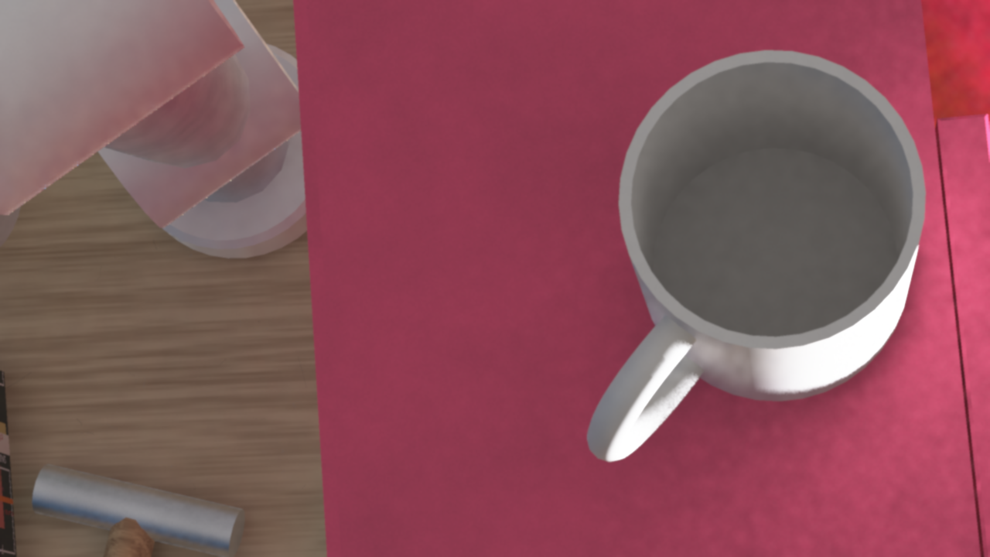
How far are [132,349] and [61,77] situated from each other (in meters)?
0.612

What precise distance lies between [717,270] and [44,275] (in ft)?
2.518

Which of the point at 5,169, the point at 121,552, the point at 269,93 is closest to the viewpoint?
the point at 5,169

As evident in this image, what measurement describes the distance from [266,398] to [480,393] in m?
0.682

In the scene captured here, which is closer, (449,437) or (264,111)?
(449,437)

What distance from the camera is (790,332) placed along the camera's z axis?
710 mm

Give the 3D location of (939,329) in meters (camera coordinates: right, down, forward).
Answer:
(0.122, 0.014, 0.709)

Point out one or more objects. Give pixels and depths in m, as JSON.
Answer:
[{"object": "mug", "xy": [762, 237], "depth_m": 0.715}]

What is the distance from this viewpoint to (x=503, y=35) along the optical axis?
73.8 centimetres

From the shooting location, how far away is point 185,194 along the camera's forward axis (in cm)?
127.8

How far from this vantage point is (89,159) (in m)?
1.426

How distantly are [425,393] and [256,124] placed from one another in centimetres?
56.4

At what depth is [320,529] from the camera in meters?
1.376

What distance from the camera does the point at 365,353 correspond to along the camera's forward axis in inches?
28.62

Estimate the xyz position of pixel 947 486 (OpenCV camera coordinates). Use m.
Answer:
(0.123, 0.056, 0.702)

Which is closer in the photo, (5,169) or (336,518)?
(336,518)

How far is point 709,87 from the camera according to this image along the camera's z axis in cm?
63.8

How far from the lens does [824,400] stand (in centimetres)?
71.0
